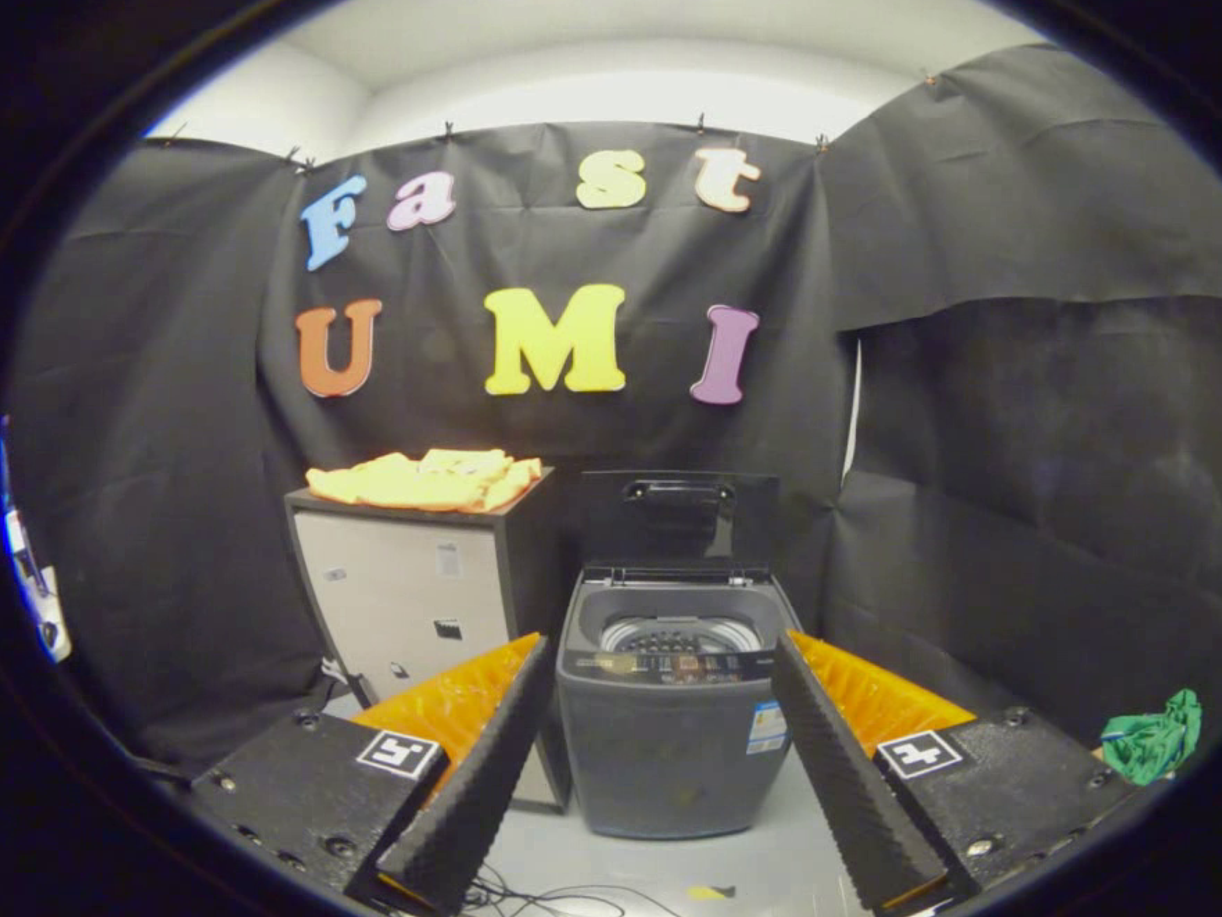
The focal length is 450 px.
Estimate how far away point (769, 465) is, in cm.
118.0
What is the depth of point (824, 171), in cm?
96.5
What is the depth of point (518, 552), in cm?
59.3
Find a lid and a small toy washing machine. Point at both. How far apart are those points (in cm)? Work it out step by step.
Lid: at (673, 522), depth ≈ 78.7 cm
Small toy washing machine: at (678, 616), depth ≈ 77.9 cm
Gap across the image ≈ 20.3 cm
Depth gap = 78.7 - 77.9 = 0.8 cm
Distance = √(gap across the image² + depth gap²) = √(20.3² + 0.8²) = 20.3 cm
